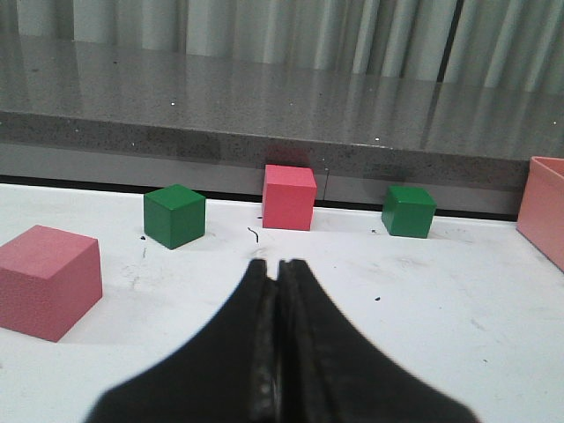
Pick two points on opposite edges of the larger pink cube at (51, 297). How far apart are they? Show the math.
Actual span ≈ 8.9 cm
Opposite edges: (51, 228), (51, 340)
Apparent span = 340 - 228 = 112 px
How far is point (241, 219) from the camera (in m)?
0.537
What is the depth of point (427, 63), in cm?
115.3
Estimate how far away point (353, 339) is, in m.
0.078
